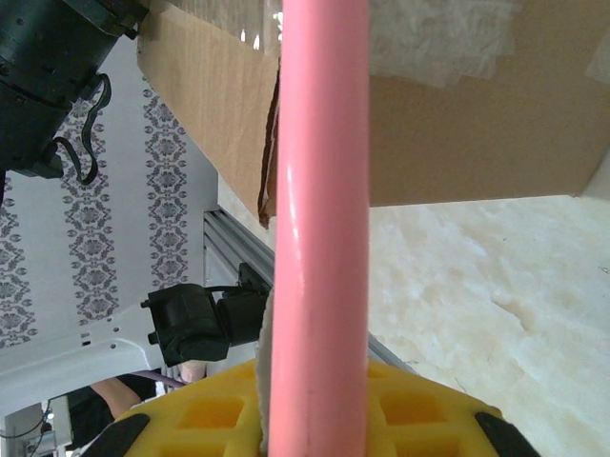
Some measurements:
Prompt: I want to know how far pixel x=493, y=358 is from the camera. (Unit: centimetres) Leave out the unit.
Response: 23

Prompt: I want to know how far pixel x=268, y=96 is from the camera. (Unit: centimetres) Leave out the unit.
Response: 9

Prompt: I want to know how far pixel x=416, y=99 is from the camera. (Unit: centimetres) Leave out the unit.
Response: 11

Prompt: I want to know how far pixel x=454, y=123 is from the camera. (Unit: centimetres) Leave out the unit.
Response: 12

